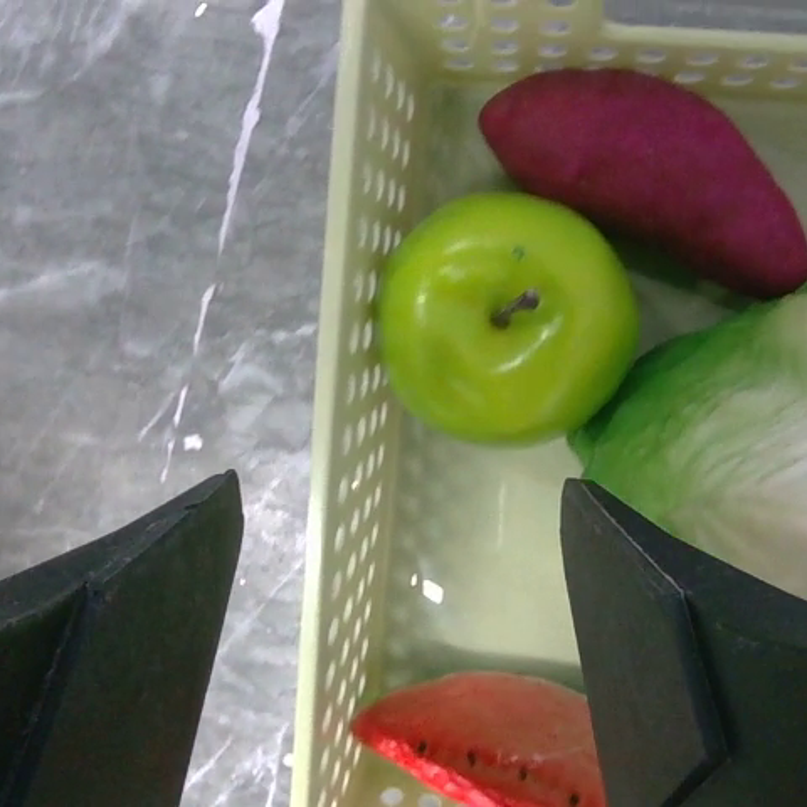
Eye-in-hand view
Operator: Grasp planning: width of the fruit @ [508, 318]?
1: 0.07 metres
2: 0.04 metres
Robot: 1
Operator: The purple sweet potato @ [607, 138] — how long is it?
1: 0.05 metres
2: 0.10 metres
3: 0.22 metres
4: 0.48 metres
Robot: 2
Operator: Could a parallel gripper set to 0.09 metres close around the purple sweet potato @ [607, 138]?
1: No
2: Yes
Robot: 2
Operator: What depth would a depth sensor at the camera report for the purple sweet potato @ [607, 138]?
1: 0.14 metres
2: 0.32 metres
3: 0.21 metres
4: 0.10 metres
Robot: 3
